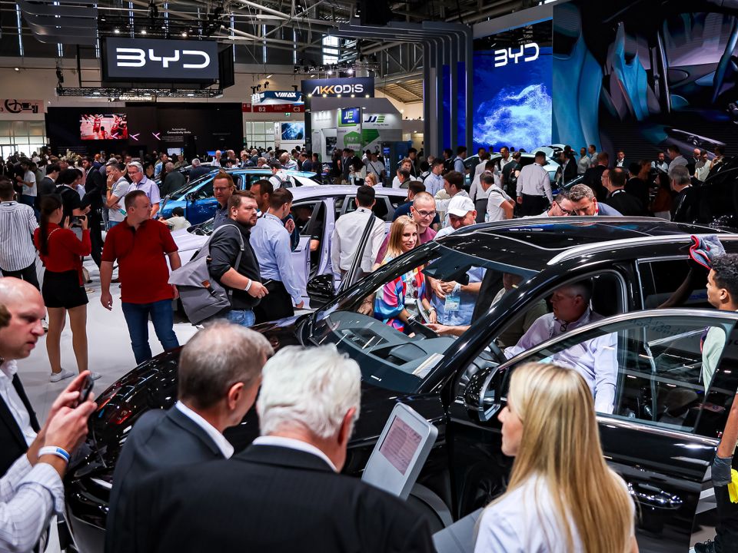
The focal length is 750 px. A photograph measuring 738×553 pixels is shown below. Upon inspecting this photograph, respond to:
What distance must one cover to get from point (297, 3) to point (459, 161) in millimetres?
18886

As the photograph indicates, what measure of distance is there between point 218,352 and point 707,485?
228 centimetres

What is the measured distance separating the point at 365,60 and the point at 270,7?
6.54 metres

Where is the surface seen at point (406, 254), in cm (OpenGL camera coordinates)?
(20, 12, -408)

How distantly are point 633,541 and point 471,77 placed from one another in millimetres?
21376

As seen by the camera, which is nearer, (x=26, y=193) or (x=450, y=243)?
(x=450, y=243)

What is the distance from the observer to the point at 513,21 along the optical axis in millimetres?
21399

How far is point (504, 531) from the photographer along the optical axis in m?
1.69

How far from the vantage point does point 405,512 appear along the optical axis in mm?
1384

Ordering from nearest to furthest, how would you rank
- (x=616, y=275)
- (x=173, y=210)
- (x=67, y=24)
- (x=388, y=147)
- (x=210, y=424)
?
1. (x=210, y=424)
2. (x=616, y=275)
3. (x=67, y=24)
4. (x=173, y=210)
5. (x=388, y=147)

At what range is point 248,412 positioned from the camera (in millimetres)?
2990

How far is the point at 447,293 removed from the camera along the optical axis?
3.95m

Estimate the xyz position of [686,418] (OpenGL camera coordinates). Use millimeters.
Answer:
(1189, -534, -2733)

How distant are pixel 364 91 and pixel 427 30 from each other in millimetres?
7770

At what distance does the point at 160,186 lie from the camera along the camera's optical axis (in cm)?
1710

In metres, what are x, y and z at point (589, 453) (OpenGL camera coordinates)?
(0.51, -0.41, -1.72)

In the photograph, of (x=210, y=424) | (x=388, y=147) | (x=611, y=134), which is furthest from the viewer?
(x=388, y=147)

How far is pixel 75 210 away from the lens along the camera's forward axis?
25.9 feet

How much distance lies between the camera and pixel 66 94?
31.6 meters

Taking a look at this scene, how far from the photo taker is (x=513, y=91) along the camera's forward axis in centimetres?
2194

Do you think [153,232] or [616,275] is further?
[153,232]

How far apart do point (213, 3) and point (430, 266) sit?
106 feet
